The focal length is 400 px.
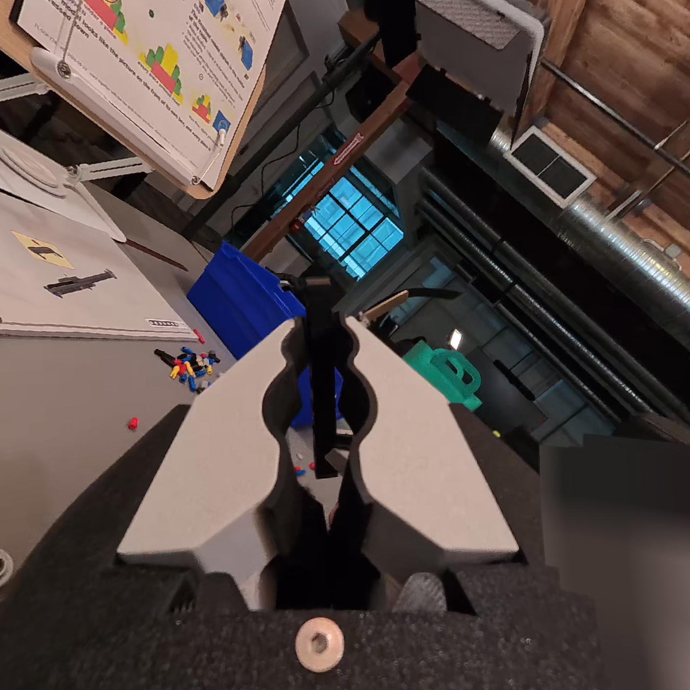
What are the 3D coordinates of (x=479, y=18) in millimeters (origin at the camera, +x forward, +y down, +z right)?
(689, -523, 213)

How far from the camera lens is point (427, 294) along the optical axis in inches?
72.13

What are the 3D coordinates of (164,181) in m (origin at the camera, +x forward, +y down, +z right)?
(4.793, -1.941, -2.201)

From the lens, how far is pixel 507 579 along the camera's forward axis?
0.197 ft

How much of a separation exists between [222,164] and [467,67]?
0.574m

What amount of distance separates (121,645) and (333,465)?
0.092 metres

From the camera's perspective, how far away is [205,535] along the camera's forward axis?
0.063 meters

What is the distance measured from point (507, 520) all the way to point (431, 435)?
0.023 m

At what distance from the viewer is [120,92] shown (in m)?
0.416

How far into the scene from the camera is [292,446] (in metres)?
0.493

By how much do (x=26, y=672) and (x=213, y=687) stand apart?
1.00 inches

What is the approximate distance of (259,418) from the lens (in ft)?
0.293

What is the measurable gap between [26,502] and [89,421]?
0.079m

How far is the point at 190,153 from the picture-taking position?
528 millimetres

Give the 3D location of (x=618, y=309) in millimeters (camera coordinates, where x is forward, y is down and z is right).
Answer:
(5043, -407, 3304)

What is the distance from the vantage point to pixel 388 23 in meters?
0.825

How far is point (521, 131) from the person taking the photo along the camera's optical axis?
155.25 inches

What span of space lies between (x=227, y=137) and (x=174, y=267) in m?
0.222
